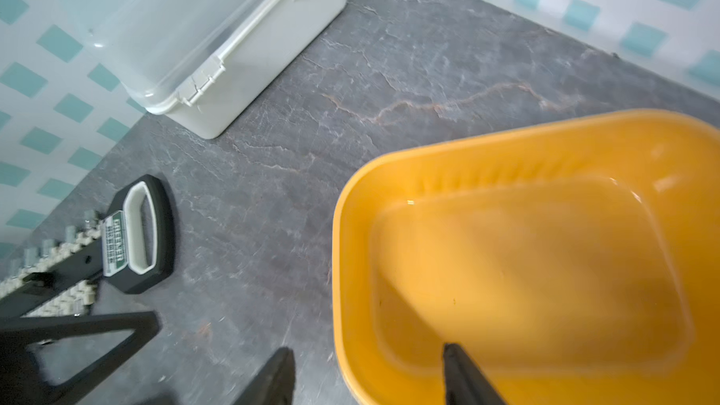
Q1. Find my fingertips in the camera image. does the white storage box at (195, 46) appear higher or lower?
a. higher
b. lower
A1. a.

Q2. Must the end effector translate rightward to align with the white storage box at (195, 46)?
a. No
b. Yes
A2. a.

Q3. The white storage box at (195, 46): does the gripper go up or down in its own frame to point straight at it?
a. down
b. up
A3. b.

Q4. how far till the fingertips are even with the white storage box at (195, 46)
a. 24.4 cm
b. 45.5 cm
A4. a.

